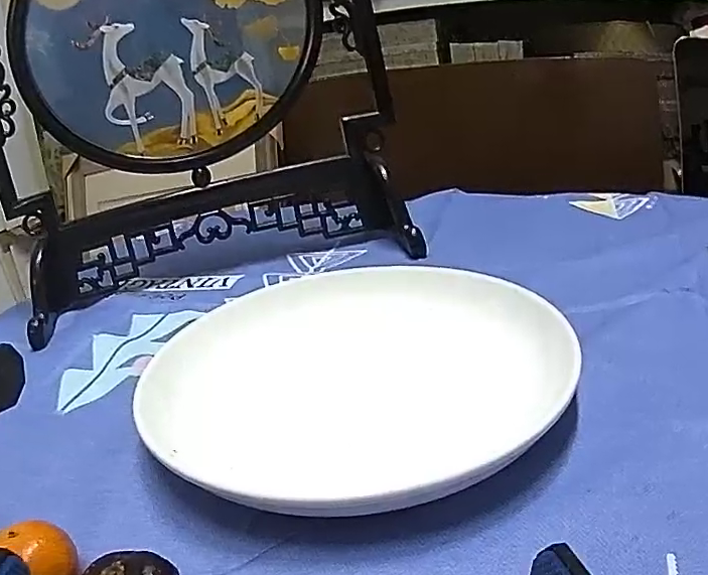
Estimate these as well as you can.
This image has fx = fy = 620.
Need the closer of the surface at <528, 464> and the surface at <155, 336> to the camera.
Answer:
the surface at <528, 464>
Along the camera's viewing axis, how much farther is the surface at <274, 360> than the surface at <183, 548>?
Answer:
5.8 inches
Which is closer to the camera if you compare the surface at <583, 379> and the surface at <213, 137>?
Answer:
the surface at <583, 379>
